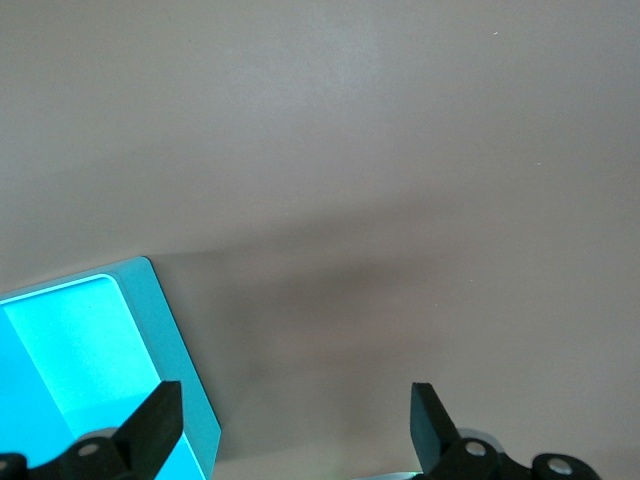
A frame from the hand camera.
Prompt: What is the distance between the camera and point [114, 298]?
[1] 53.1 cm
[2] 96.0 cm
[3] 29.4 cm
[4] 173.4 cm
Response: [1] 53.1 cm

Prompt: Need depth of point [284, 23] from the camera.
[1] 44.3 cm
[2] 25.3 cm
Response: [1] 44.3 cm

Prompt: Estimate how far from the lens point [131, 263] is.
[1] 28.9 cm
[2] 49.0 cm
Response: [2] 49.0 cm

